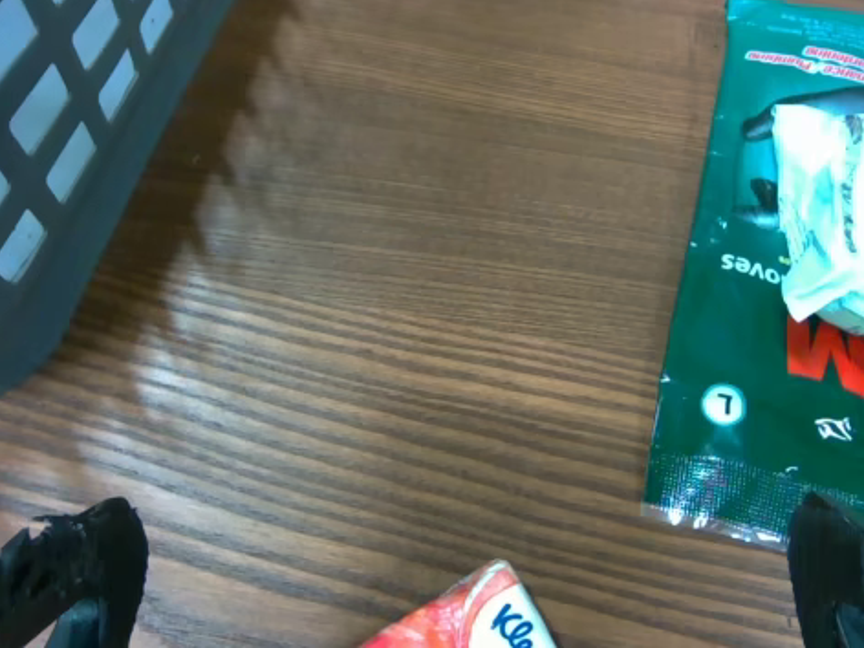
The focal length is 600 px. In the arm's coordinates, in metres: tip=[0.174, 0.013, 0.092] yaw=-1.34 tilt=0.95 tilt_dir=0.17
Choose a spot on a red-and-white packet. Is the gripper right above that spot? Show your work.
Red-and-white packet: at (482, 617)
Spot straight below the gripper: (447, 582)
Error right in the image ≈ 0.010 m
Error up in the image ≈ -0.011 m
Image right, in the arm's axes = (cos(yaw), sin(yaw)) = (cos(-1.34), sin(-1.34)) = (0.229, -0.973)
Image up, in the arm's axes = (-sin(yaw), cos(yaw)) = (0.973, 0.229)
Move = error right × image right + error up × image up = 0.010 × (0.229, -0.973) + (-0.011) × (0.973, 0.229) = (-0.008, -0.012) m
Target = tip + move = (0.174, 0.013) + (-0.008, -0.012) = (0.166, 0.001) m
Length of the move = √((-0.008)² + (-0.012)²) = 0.014 m
Lined up (within 0.02 m)? 0.014 < 0.02, so yes
